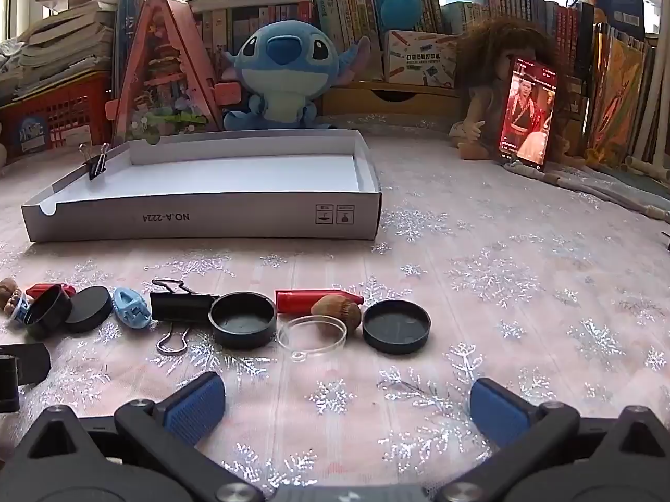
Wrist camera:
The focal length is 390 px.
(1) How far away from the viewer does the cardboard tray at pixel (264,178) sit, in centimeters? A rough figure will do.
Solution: 37
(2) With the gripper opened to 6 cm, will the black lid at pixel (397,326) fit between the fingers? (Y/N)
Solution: Y
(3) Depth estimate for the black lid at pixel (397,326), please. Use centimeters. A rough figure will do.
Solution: 19
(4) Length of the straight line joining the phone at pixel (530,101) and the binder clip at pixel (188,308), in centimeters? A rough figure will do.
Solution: 51
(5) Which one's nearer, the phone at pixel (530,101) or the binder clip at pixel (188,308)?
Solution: binder clip
